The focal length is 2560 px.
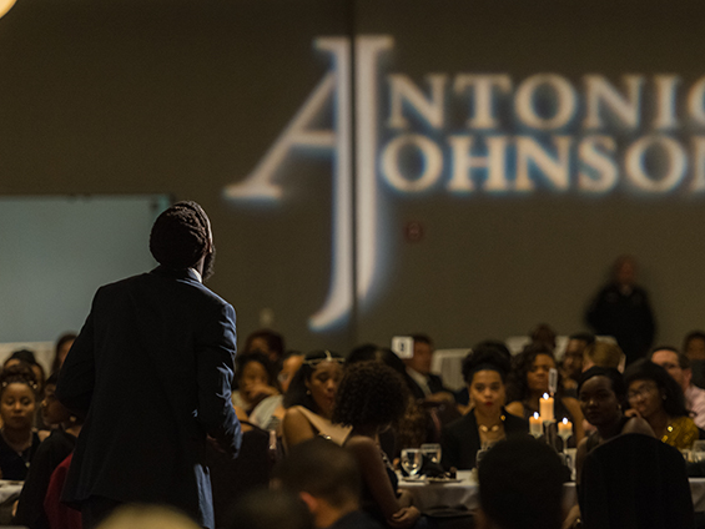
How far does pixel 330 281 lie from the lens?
22.8m

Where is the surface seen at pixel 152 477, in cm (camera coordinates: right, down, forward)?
(-55, 58, 700)

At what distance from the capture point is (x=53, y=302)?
73.7ft

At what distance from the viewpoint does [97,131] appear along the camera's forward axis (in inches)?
880

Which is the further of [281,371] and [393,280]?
[393,280]

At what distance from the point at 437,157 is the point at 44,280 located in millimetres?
3634

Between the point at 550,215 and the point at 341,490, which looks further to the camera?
the point at 550,215

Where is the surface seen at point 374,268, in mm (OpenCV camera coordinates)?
(200, 39, 22762)

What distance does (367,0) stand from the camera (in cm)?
2243

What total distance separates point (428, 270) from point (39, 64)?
3891 millimetres

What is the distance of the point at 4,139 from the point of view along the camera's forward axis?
72.7 feet

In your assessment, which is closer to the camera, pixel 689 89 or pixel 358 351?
pixel 358 351

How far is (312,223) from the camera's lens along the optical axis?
74.9 feet

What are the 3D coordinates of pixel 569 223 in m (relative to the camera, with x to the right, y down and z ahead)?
(1.96, -0.37, 23.11)

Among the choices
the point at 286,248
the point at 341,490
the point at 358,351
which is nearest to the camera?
the point at 341,490

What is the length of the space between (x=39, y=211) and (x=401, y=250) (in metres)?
3.22

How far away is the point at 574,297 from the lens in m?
23.2

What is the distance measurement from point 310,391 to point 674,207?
487 inches

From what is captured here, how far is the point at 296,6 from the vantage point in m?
22.7

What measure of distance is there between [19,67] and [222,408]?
15.5 metres

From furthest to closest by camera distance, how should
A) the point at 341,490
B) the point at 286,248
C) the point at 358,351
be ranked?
the point at 286,248 > the point at 358,351 > the point at 341,490

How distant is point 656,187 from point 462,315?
2.13 meters

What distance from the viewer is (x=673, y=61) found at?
23.2 meters
